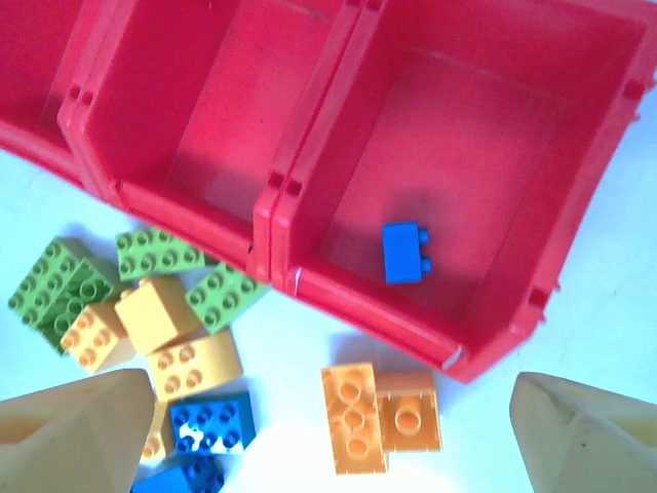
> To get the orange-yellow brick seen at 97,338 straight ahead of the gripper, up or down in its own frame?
The gripper should go down.
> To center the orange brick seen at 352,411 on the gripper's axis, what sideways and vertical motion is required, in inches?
Shift 0.5 in right and 4.7 in down.
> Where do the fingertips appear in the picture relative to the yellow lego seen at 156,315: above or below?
The fingertips appear below the yellow lego seen at 156,315 in the picture.
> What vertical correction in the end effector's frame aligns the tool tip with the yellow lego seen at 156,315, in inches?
Move 3.1 in down.
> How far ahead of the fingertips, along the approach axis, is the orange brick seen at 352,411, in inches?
Approximately 3.8 in.
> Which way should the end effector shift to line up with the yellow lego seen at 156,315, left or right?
From what I can see, left.
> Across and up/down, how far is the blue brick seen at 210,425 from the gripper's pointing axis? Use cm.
The gripper should go 7.6 cm left and 14.3 cm down.
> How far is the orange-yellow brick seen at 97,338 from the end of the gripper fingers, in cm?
My estimate: 21.3 cm.
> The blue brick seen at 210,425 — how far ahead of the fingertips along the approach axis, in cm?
Roughly 10.6 cm.
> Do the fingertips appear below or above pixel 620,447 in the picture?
In the picture, the fingertips are above pixel 620,447.
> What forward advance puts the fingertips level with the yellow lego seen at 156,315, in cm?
Looks like 13.4 cm.
